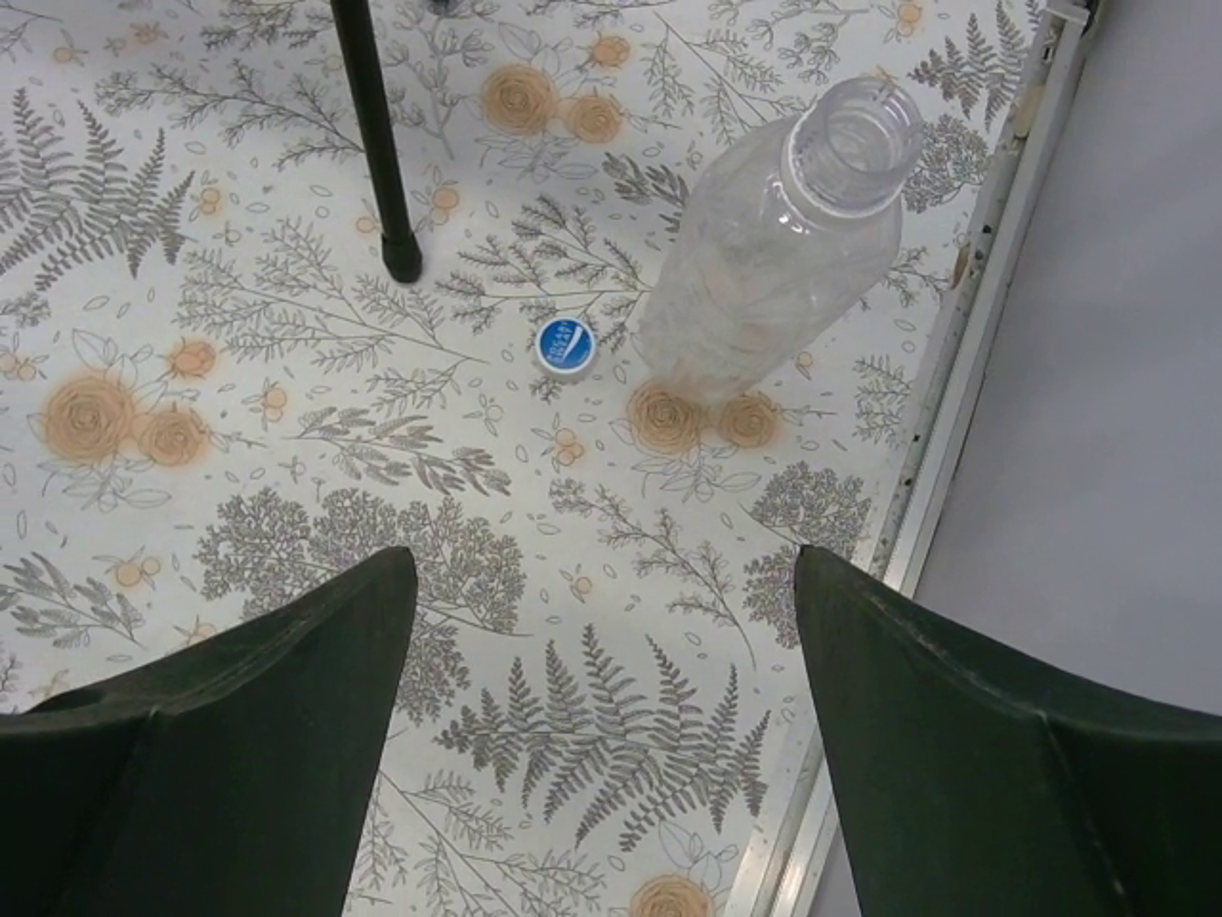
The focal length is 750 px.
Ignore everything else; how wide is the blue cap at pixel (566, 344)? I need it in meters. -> 0.028 meters
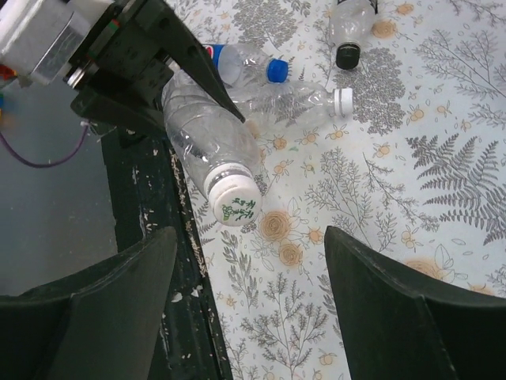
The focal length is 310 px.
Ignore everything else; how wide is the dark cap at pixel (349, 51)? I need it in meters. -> 0.029 meters
